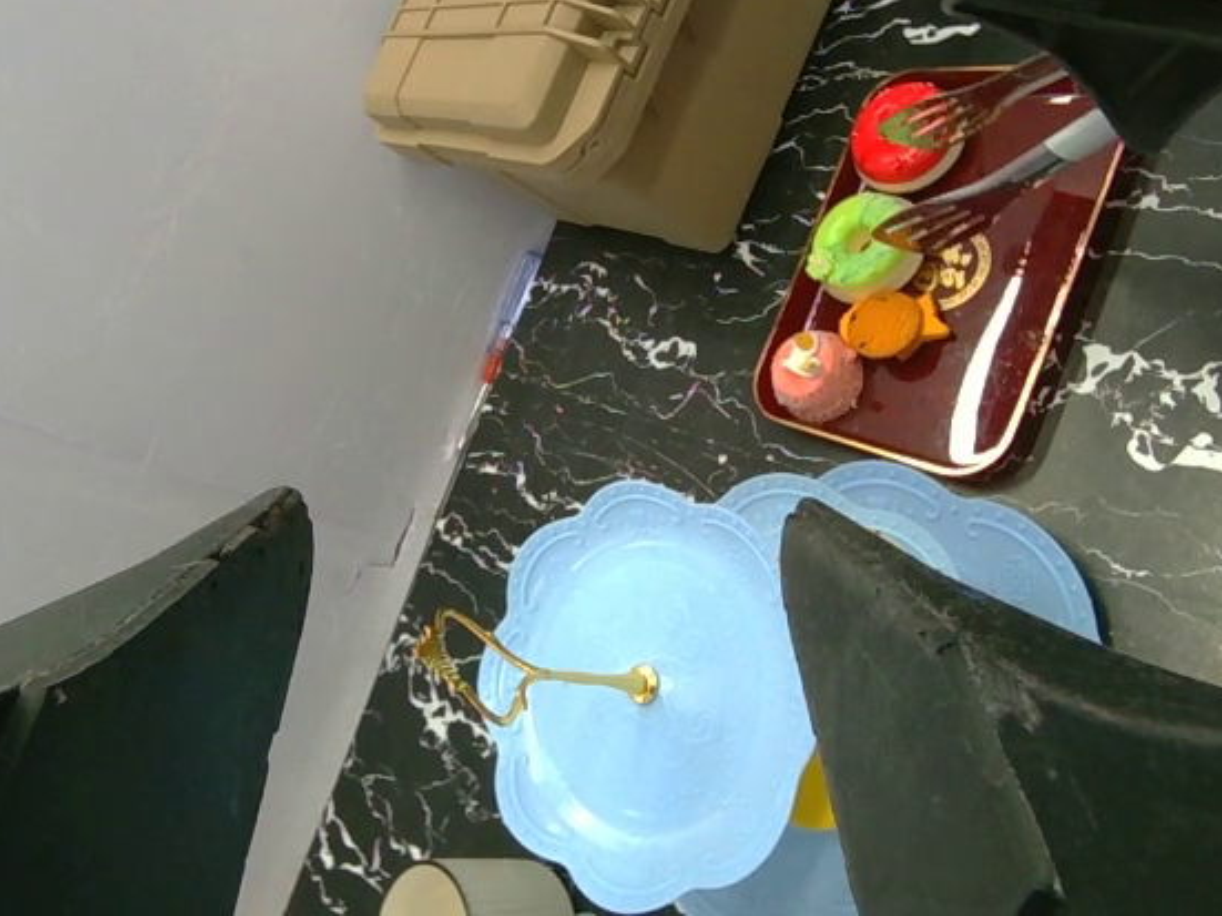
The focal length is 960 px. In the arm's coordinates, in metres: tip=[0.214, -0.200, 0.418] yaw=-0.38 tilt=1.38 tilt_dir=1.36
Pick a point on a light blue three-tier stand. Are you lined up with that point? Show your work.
Light blue three-tier stand: at (670, 677)
Spot straight below the gripper: (1147, 726)
Gap right in the image ≈ -0.118 m
Gap up in the image ≈ 0.010 m
Image right, in the arm's axes = (cos(yaw), sin(yaw)) = (cos(-0.38), sin(-0.38)) = (0.929, -0.371)
Image up, in the arm's axes = (-sin(yaw), cos(yaw)) = (0.371, 0.929)
Move = gap right × image right + gap up × image up = -0.118 × (0.929, -0.371) + 0.010 × (0.371, 0.929) = (-0.106, 0.053) m
New position = tip + move = (0.214, -0.200) + (-0.106, 0.053) = (0.108, -0.147) m
Length of the move = √((-0.106)² + 0.053²) = 0.119 m
Lined up (within 0.02 m)? 0.119 ≥ 0.02, so no
